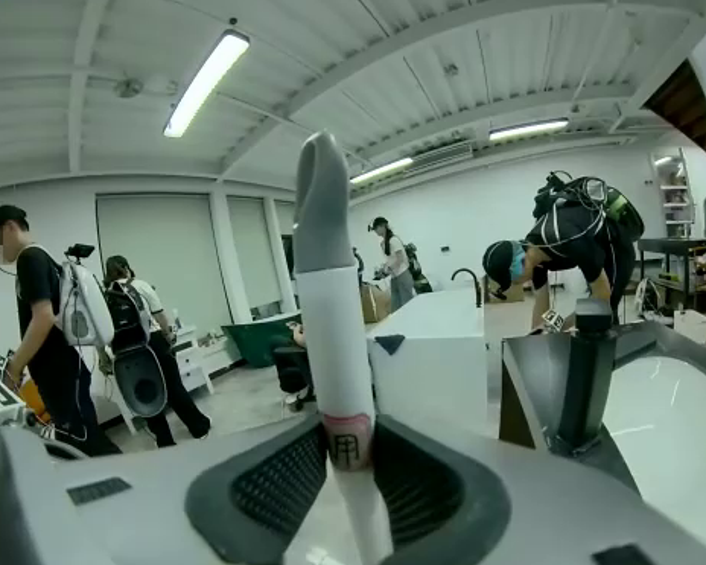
Operator: Looking at this photo, what's the depth of the spot at (399, 191) in m?
Robot: 4.57 m
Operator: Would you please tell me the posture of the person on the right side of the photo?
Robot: Bent over
Operator: i need the depth for the spot at (329, 312)
Measure in m.
Robot: 0.08 m
Operator: Tell me the distance from the viewpoint to the spot at (233, 185). Measure in m.
Robot: 3.25 m
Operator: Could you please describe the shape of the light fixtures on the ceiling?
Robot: They are long, narrow and straight-edged, like bars.
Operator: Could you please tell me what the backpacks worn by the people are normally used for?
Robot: Carrying things on the back
